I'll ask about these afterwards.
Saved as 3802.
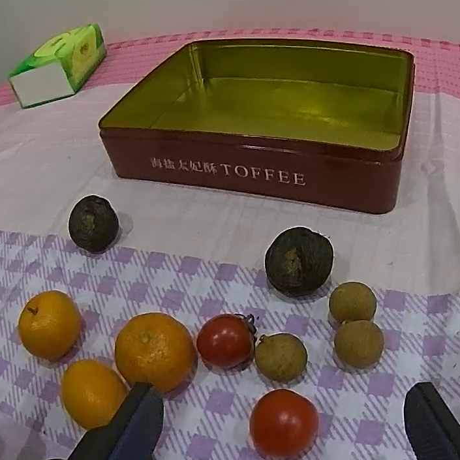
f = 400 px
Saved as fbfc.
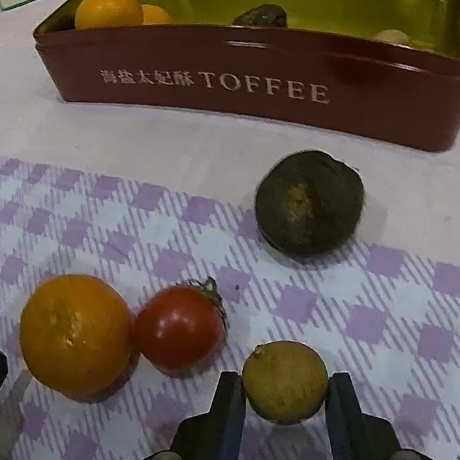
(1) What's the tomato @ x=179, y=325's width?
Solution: It's about 3.1 cm across.
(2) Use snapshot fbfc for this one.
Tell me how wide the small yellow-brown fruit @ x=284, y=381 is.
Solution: 2.5 cm
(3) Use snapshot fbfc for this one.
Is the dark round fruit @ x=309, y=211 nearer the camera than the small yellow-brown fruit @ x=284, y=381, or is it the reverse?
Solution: The small yellow-brown fruit is closest.
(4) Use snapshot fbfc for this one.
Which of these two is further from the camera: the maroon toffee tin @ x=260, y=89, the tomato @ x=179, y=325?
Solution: The more distant is the maroon toffee tin.
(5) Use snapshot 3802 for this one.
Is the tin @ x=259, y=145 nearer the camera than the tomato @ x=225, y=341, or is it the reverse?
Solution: Closer: the tomato
